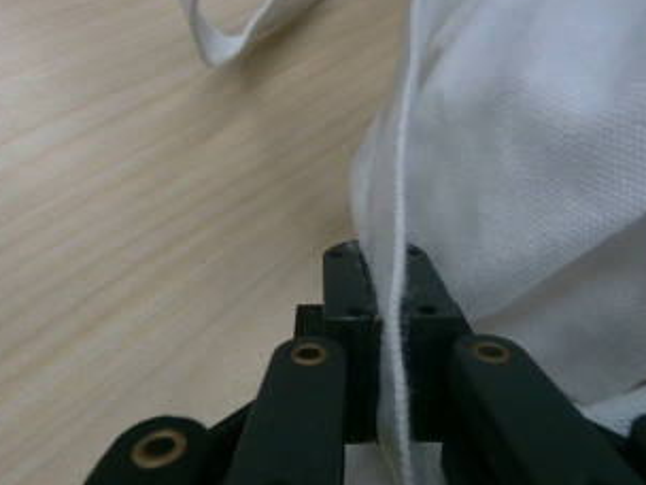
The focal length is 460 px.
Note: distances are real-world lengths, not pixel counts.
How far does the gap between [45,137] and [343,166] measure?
0.10 metres

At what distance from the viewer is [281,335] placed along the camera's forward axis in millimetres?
123

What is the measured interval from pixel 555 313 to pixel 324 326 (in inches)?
2.17

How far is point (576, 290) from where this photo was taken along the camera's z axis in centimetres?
9.5

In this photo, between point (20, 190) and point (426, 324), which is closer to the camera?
point (426, 324)

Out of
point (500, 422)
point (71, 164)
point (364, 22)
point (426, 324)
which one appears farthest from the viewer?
point (364, 22)

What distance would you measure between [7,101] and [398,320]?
0.515ft

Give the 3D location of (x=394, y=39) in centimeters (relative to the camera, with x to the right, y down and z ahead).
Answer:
(3.0, -8.5, 19.3)

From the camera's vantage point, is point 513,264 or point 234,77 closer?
point 513,264

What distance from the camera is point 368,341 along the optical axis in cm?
8.0

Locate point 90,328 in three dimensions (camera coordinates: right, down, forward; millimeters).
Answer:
(-60, 22, 120)

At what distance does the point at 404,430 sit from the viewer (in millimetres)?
77

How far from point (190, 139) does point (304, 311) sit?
0.09m

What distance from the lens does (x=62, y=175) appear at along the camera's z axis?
0.14m

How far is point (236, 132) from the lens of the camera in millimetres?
159

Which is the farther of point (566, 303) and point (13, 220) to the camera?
point (13, 220)

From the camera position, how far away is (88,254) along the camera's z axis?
0.13 m

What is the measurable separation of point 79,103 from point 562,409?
0.17m

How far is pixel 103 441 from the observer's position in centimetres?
10.7

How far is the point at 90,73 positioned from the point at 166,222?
74mm

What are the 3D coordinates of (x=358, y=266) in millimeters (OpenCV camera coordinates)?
(7, 5, 97)

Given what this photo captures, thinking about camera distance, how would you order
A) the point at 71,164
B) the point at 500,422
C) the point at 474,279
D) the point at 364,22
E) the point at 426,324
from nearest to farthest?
the point at 500,422 → the point at 426,324 → the point at 474,279 → the point at 71,164 → the point at 364,22

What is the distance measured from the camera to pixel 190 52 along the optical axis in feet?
0.59
